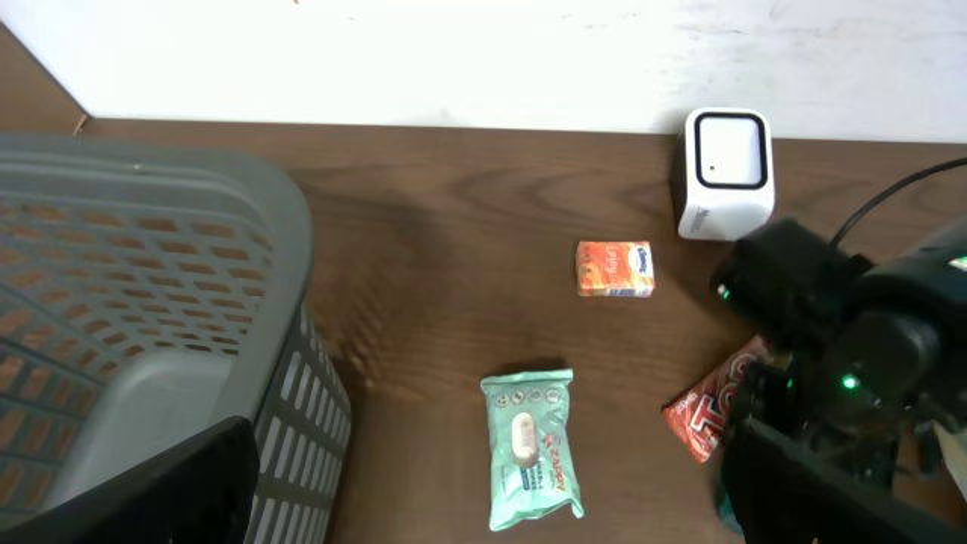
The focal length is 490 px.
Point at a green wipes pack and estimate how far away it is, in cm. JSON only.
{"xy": [529, 399], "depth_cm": 42.9}
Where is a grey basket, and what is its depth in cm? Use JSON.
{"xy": [159, 339], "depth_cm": 44.6}
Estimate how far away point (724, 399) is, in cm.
44.2
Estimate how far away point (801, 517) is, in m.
0.075
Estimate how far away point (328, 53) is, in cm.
55.9
